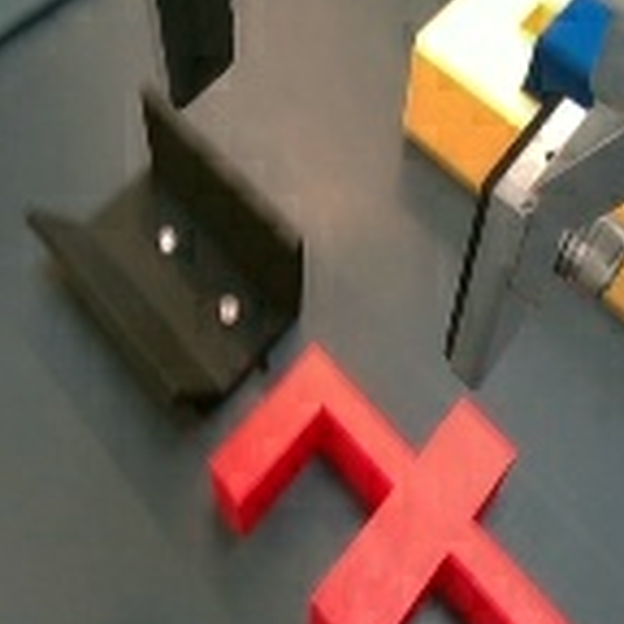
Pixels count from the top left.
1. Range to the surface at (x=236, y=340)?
Approx. 35 cm.
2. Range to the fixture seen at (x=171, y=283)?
Approx. 37 cm.
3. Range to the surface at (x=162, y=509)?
Approx. 32 cm.
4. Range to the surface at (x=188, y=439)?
Approx. 33 cm.
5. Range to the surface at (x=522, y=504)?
Approx. 32 cm.
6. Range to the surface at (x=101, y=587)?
Approx. 30 cm.
